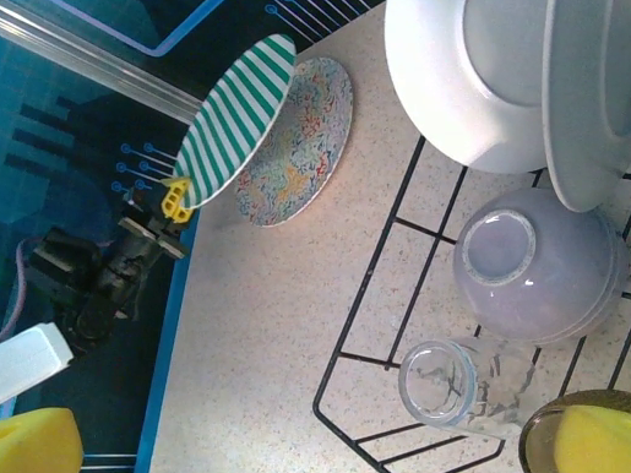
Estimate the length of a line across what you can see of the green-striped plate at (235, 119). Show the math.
Actual span ≈ 24.7 cm
Opposite edges: (182, 206), (284, 36)
Apparent span = √((284 - 182)² + (206 - 36)²) = 198 px
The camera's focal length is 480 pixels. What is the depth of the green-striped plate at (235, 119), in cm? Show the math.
Depth = focal length × actual span / apparent span = 480 × 24.7 / 198 = 59.9 cm
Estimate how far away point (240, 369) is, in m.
0.644
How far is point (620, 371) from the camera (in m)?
0.320
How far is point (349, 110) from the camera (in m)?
0.599
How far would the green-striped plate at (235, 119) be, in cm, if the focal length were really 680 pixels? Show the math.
Depth = focal length × actual span / apparent span = 680 × 24.7 / 198 = 84.8 cm
